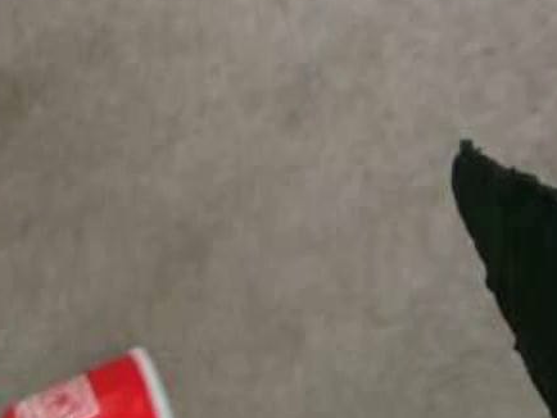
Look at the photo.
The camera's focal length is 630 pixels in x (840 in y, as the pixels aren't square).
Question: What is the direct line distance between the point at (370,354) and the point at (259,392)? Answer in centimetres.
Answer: ~5.8 centimetres

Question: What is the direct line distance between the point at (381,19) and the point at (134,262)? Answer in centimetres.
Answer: ~21.4 centimetres

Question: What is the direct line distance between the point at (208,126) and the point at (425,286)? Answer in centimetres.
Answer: ~14.8 centimetres

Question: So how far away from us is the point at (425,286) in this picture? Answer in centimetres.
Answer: Looks like 35.2 centimetres.

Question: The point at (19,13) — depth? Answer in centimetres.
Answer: I'd estimate 45.5 centimetres.

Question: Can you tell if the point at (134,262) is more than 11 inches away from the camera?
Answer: Yes

